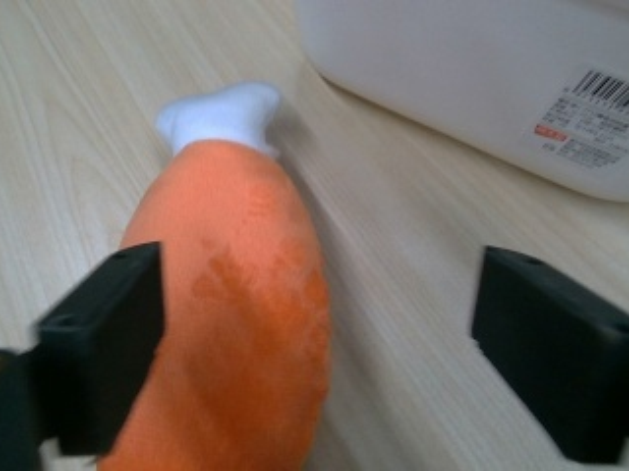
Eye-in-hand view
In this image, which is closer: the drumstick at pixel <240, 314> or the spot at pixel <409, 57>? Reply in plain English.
Of the drumstick at pixel <240, 314> and the spot at pixel <409, 57>, nearest the camera position is the drumstick at pixel <240, 314>.

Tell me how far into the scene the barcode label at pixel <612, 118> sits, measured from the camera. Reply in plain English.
Measured from the camera, the barcode label at pixel <612, 118> is 130 mm away.

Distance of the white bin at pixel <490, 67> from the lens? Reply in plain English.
The range from the camera to the white bin at pixel <490, 67> is 137 mm.

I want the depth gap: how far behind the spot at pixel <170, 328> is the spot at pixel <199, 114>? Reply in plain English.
The spot at pixel <199, 114> is more remote from the camera than the spot at pixel <170, 328> by 45 mm.

